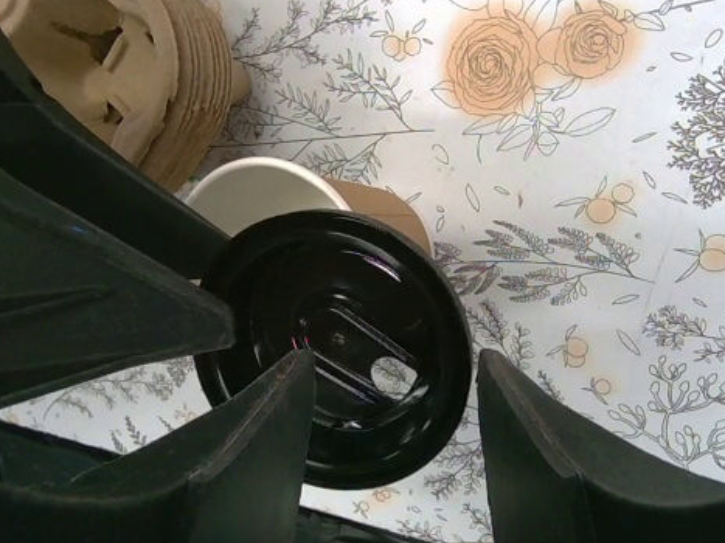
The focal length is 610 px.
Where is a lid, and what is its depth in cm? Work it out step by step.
Location: (331, 284)
Edge pixels: (223, 251), (449, 436)
Size in pixels = sqrt((449 - 223)**2 + (436 - 251)**2) = 292 px
True size ~ 8.9 cm
Distance = focal length * true size / size in pixels = 610 * 8.9 / 292 = 18.6 cm
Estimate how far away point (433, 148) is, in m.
0.278
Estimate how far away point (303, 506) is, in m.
0.347
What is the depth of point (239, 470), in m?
0.084
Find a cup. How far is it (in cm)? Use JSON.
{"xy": [255, 188], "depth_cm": 22.2}
